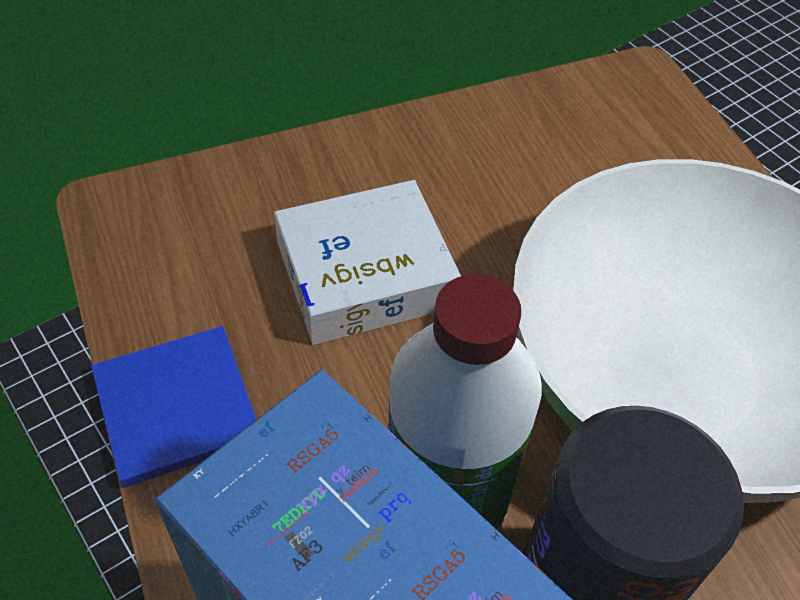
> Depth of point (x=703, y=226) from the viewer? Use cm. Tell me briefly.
52 centimetres or so.
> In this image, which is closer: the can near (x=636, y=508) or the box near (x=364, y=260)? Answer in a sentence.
The can is closest.
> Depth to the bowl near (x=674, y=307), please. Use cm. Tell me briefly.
Roughly 52 centimetres from the viewpoint.
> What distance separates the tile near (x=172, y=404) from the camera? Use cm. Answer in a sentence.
It's 47 centimetres away.
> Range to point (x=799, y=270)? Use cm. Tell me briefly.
Close to 50 centimetres.
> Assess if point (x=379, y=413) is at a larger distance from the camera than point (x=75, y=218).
No
